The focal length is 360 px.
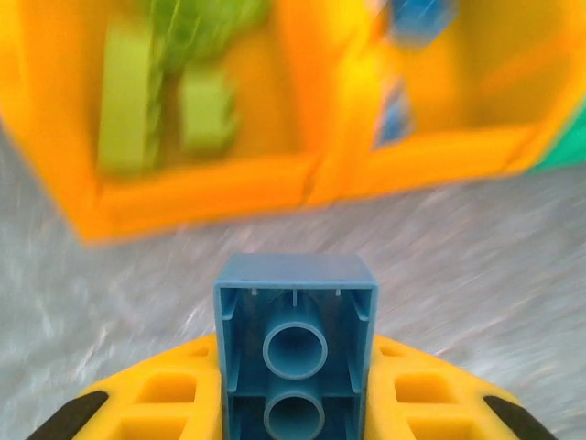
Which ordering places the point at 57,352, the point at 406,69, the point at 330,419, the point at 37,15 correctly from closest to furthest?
the point at 330,419 < the point at 37,15 < the point at 57,352 < the point at 406,69

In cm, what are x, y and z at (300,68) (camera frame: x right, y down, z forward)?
(0.6, -7.4, 17.4)

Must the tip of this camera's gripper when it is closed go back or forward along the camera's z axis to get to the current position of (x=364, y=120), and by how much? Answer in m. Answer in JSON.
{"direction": "forward", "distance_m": 0.053}

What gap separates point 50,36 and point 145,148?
0.052 metres

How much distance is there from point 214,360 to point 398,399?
0.123 feet

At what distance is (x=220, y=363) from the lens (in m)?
0.069

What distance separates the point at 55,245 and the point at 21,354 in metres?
0.055

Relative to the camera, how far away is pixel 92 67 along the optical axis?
16.3cm

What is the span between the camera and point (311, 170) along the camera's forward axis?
6.47 inches

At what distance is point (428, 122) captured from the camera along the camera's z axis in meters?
0.227

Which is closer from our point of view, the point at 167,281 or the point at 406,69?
the point at 167,281

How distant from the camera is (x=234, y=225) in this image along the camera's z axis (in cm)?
20.1

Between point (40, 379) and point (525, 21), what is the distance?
1.010ft

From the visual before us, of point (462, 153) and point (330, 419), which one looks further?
point (462, 153)

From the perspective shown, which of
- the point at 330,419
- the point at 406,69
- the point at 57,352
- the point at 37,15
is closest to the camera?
the point at 330,419

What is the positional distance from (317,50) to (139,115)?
83mm

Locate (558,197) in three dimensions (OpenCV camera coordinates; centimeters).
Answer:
(19.0, -1.6, 25.0)

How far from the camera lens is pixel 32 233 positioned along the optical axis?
0.588 ft

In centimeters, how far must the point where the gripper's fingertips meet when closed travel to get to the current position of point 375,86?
10.1

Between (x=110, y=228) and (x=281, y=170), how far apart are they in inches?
3.09

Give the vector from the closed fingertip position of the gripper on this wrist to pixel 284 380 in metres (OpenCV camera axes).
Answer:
(-0.002, -0.001, -0.019)

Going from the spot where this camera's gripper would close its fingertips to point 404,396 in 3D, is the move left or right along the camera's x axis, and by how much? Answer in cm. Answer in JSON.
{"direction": "right", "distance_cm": 2.1}

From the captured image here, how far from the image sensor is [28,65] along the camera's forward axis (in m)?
0.113

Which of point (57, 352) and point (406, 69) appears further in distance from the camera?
point (406, 69)

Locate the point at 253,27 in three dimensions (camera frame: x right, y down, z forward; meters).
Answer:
(-0.020, -0.108, 0.200)

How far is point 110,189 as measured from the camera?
5.76 inches

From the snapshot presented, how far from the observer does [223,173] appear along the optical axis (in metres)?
0.156
